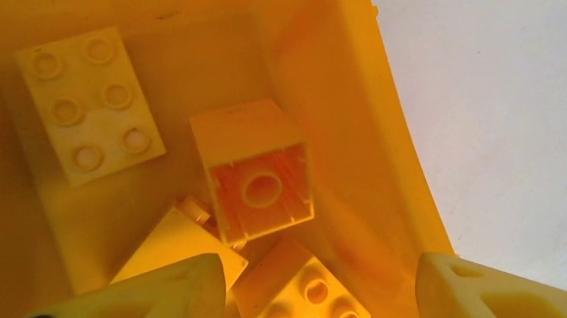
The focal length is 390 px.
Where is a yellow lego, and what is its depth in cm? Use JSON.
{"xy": [81, 81], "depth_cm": 12.7}
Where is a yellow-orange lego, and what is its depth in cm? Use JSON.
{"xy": [295, 306], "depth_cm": 12.6}
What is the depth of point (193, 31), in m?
0.15
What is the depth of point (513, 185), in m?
0.21
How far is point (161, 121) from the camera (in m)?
0.15
